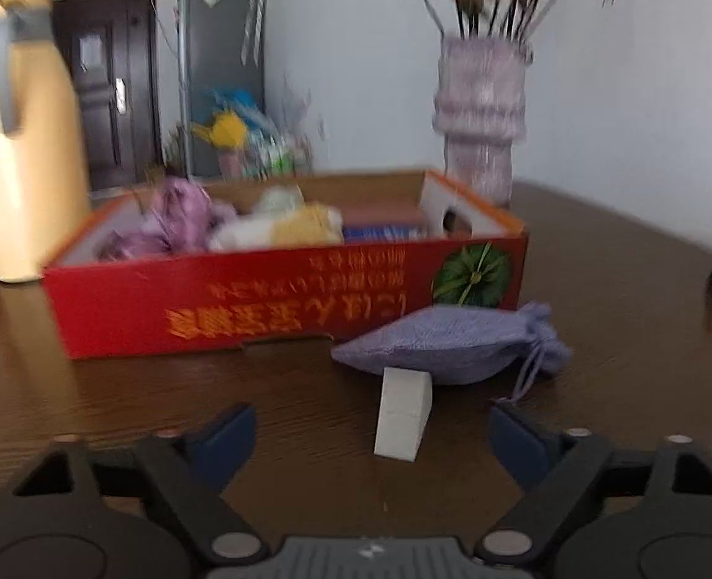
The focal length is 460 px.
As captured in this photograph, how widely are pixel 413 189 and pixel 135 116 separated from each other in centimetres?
437.3

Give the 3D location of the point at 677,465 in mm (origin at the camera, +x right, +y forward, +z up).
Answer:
(66, 73, -36)

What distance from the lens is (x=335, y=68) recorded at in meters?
1.669

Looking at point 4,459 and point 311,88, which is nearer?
point 4,459

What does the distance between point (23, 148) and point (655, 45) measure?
788mm

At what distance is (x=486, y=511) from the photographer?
17.6 cm

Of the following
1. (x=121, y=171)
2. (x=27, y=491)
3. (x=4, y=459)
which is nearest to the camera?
(x=27, y=491)

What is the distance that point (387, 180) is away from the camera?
0.485 meters

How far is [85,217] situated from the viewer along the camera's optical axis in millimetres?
450

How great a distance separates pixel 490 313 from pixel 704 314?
0.256m

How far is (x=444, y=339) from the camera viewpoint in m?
0.215

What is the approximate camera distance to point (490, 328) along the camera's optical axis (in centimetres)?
22.4

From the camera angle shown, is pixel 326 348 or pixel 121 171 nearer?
pixel 326 348

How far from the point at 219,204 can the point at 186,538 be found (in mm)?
421

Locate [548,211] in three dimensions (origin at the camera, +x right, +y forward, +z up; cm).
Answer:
(26.9, 60.7, 11.0)

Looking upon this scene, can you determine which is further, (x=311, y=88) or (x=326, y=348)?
(x=311, y=88)

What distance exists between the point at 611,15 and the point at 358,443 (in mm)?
706

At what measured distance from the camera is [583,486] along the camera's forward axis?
7.3 cm

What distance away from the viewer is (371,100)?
4.692 feet

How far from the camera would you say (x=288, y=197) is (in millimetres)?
432

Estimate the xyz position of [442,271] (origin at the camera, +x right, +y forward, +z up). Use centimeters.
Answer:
(5.4, 29.0, 1.1)

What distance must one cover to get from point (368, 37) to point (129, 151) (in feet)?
11.576

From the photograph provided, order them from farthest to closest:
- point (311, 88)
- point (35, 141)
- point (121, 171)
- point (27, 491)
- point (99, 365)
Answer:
point (121, 171), point (311, 88), point (35, 141), point (99, 365), point (27, 491)
